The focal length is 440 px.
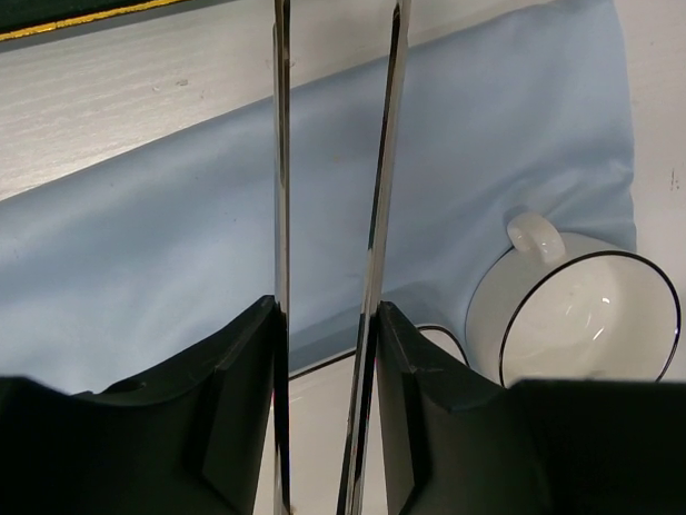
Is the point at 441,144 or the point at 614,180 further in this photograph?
the point at 614,180

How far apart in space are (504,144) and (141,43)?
0.607 feet

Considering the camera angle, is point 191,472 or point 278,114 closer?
point 191,472

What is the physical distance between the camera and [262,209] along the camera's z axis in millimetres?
225

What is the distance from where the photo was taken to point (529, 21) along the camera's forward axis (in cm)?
21.4

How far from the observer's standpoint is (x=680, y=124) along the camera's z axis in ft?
0.853

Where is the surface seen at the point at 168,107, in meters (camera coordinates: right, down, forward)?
(-0.085, -0.073, 0.211)

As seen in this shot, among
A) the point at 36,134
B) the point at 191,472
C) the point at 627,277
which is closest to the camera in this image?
the point at 191,472

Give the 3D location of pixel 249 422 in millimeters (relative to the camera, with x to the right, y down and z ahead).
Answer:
(-23, 40, 105)

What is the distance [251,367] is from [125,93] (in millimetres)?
166

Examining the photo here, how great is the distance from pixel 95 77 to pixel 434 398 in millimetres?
217

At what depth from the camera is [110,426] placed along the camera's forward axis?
4.6cm

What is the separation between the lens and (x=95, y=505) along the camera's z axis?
0.048 metres

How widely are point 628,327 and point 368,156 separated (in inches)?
7.27

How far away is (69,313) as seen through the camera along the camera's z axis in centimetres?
22.5

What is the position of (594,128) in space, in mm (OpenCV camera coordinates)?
(135, -69, 233)

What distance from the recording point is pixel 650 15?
0.238m

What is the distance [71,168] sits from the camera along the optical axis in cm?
21.0

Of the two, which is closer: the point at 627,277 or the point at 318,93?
the point at 318,93

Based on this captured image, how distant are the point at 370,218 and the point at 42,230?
0.162 m

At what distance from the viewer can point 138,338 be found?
0.776 feet

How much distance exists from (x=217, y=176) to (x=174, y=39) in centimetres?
6.6

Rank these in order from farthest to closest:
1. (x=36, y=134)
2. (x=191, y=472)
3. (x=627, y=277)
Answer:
(x=627, y=277), (x=36, y=134), (x=191, y=472)
